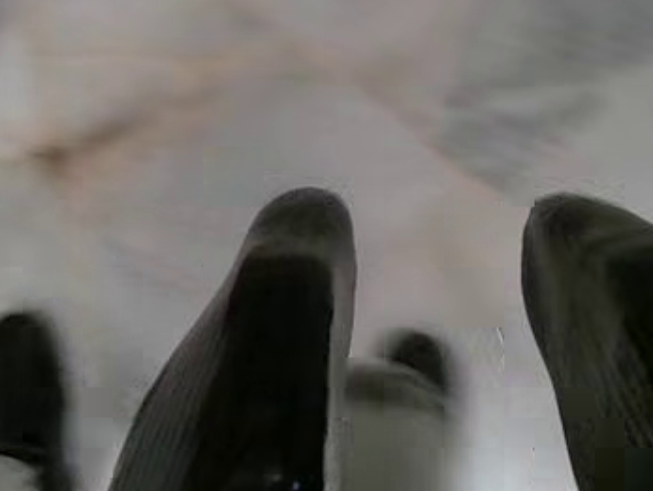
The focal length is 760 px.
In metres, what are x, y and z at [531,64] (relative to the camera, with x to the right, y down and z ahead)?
(0.176, -0.154, 0.637)

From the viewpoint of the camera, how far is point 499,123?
633mm

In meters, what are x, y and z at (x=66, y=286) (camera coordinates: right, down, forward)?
(-0.235, 0.037, 0.694)

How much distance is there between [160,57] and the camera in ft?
2.327

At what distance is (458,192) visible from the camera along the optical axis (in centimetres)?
63.6

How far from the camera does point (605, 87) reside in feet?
2.059

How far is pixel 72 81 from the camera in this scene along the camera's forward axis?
2.375 ft

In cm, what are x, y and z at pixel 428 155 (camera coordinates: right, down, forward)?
(8.7, -7.7, 64.4)

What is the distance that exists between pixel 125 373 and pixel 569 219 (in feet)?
2.050

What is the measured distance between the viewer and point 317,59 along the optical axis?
0.677 meters

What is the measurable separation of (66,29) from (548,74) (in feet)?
1.507

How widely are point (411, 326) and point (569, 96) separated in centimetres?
23.3

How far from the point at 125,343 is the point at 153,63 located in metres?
0.261

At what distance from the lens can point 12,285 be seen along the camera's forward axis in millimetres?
709

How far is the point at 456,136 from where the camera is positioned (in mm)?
640

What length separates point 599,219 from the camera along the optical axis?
87 millimetres
